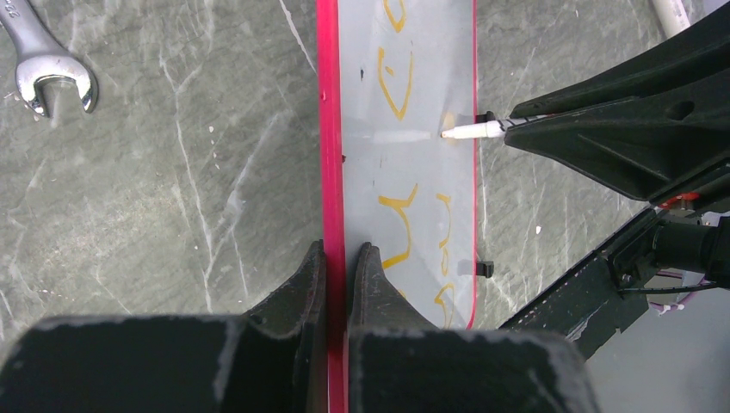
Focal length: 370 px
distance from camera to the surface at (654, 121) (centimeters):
15.6
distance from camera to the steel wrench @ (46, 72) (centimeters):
24.6
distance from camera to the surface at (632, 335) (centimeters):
51.7
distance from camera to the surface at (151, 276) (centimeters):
28.4
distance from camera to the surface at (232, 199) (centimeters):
30.3
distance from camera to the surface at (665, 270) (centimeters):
52.3
